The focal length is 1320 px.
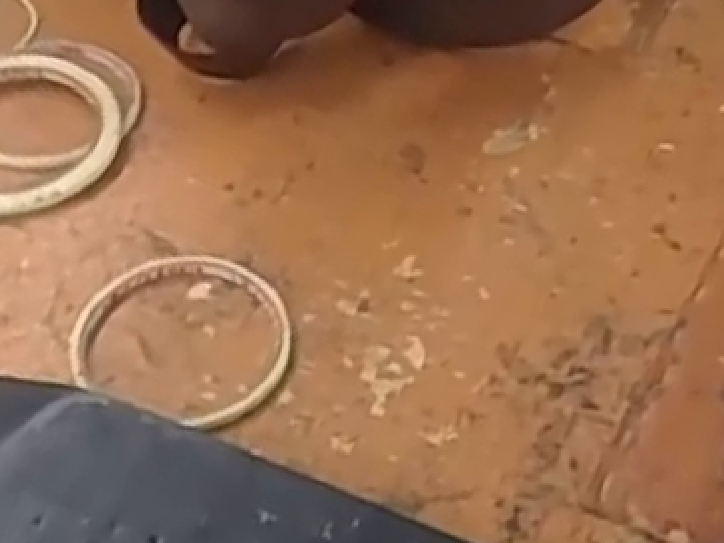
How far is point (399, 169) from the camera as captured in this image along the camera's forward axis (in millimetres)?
602

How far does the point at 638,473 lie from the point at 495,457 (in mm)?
54

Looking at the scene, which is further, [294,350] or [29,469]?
[294,350]

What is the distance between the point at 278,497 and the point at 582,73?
0.961 feet

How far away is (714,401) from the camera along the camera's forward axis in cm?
51.5

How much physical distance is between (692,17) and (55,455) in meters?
0.406

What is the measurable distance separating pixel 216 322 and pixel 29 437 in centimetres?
9.4

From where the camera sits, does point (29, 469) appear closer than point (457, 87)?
Yes

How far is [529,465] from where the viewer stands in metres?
0.496

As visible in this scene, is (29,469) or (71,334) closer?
(29,469)

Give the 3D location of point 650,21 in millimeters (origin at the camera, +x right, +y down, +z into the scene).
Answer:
(152, -132, 685)

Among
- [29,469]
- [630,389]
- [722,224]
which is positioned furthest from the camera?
[722,224]

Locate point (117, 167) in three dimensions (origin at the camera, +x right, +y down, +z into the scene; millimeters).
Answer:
(-108, -46, 595)

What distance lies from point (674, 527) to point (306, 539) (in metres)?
0.133

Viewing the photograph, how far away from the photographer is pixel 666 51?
2.194ft

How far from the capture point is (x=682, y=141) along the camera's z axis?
2.036 ft

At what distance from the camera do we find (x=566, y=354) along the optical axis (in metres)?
0.534

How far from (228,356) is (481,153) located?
162 mm

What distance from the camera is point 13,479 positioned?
1.534 ft

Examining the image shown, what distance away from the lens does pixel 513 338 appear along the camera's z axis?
1.762 feet

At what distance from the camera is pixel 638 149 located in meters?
0.613

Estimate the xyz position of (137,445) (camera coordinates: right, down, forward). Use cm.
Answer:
(-7.9, 6.1, 47.6)

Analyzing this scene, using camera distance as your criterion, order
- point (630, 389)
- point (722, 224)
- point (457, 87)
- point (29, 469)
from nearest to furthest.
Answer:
point (29, 469), point (630, 389), point (722, 224), point (457, 87)
